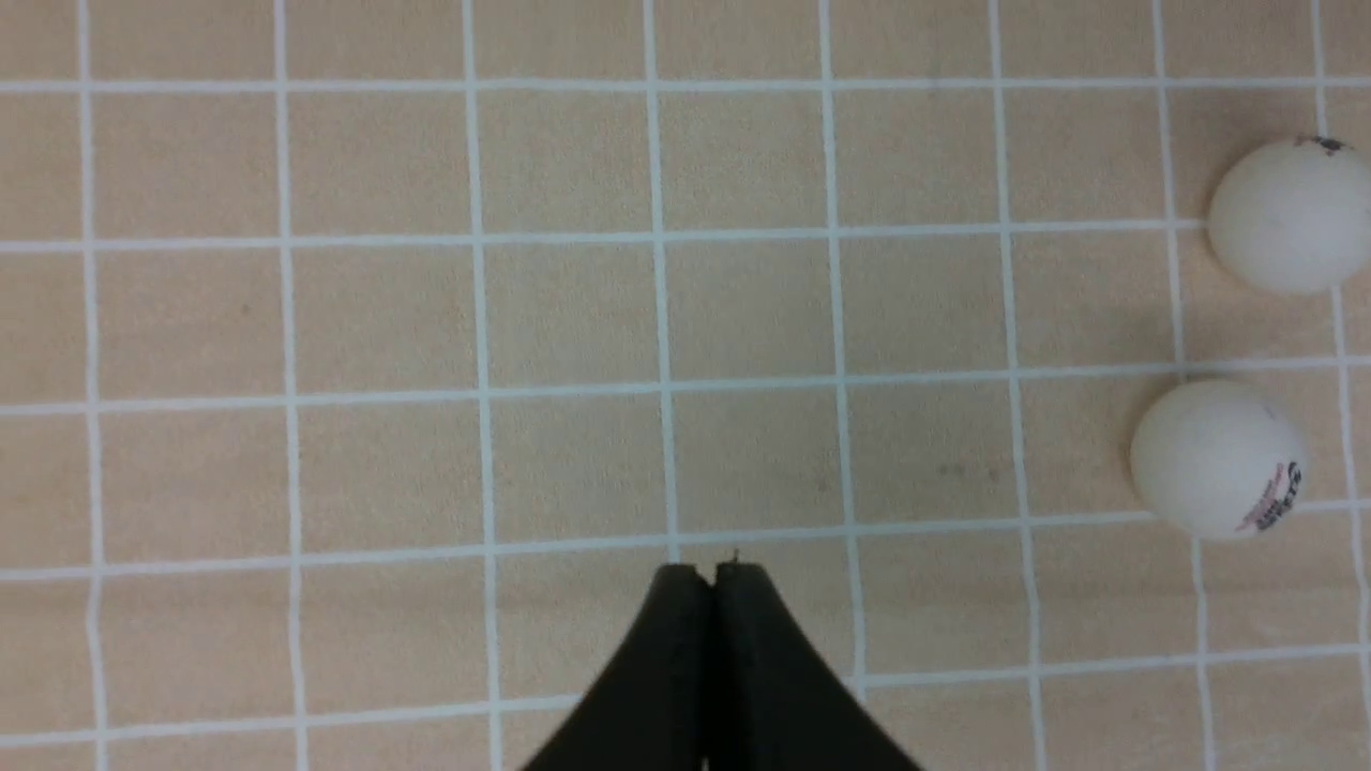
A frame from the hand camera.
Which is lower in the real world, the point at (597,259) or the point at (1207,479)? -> point at (597,259)
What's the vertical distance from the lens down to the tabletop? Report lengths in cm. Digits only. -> 25.4
